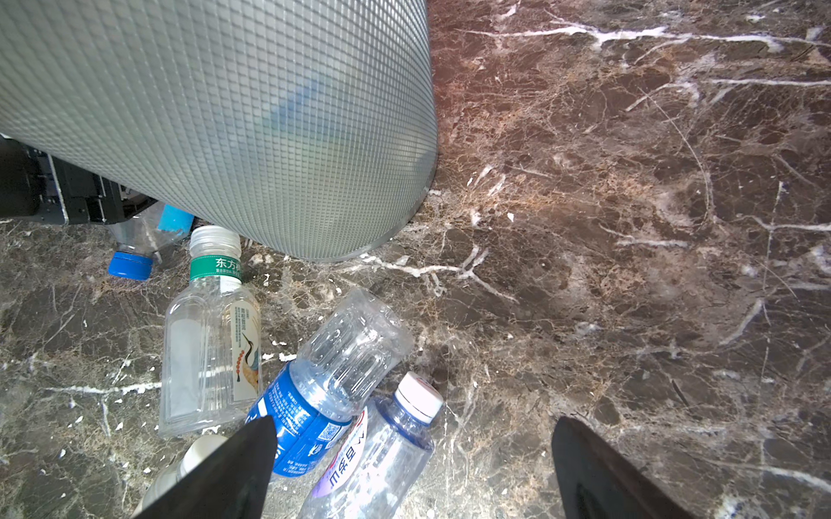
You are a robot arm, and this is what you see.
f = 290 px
> you're the gripper. is the blue-labelled bottle at 305,405 less than 0.28 meters from your fingertips? (Y/N)
Y
> Measure the gap from the fingertips to the white-capped bottle at 386,453. In metres, please.
0.11 meters
> Are my fingertips within 0.4 meters of the green-collared bottle at 207,350? (Y/N)
Y
